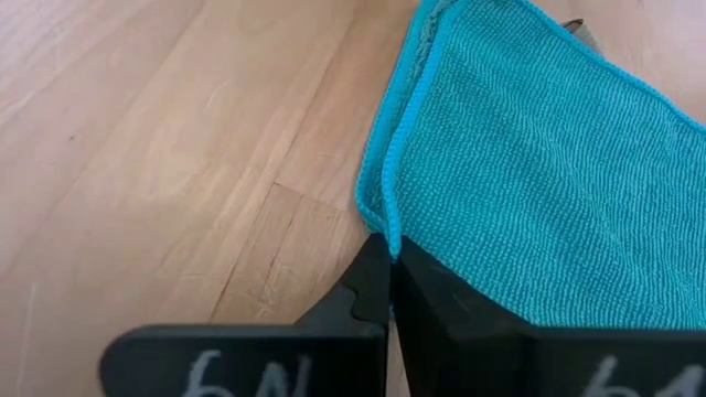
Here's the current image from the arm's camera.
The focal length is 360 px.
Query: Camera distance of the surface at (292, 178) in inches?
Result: approximately 4.4 inches
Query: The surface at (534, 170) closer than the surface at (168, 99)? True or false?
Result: false
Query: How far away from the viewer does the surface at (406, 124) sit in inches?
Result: approximately 4.8 inches
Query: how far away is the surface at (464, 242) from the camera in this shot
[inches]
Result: approximately 4.6 inches
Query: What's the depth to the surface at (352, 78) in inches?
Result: approximately 5.1 inches
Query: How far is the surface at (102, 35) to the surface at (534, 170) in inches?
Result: approximately 5.9 inches
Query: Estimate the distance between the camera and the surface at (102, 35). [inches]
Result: approximately 4.2 inches
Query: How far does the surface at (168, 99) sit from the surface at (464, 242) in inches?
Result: approximately 4.0 inches
